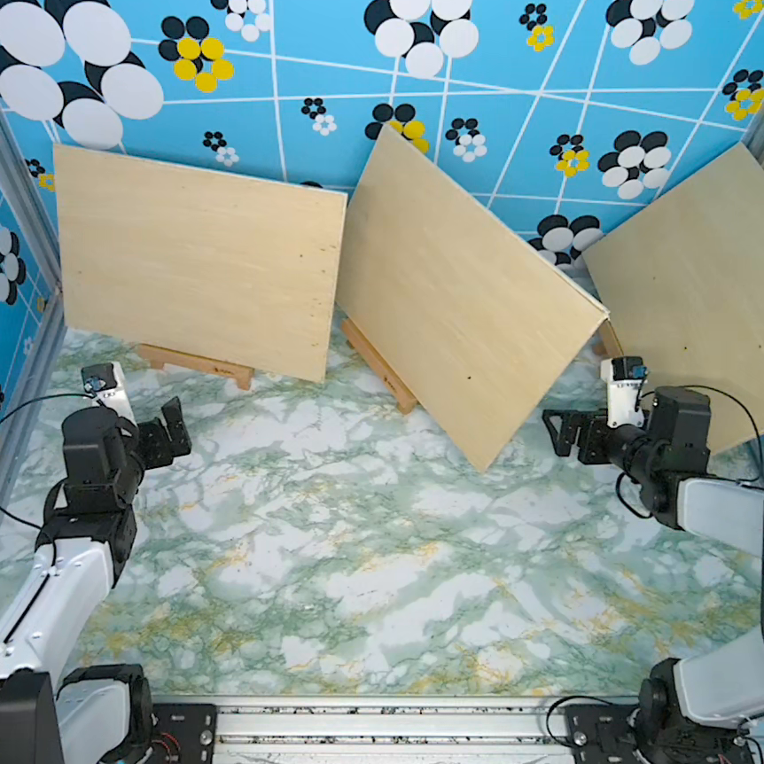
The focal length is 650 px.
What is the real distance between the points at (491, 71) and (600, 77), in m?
0.16
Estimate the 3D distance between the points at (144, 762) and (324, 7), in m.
0.97
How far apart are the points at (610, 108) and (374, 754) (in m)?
0.95
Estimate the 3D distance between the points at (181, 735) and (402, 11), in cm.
96.3
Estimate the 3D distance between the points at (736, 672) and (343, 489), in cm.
52.0
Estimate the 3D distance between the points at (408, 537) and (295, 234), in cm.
45.0
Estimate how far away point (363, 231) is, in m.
1.03
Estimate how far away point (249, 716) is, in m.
0.79
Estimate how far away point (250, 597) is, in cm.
86.3
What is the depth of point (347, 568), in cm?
88.2
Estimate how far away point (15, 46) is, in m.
0.93
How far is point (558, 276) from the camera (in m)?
0.79
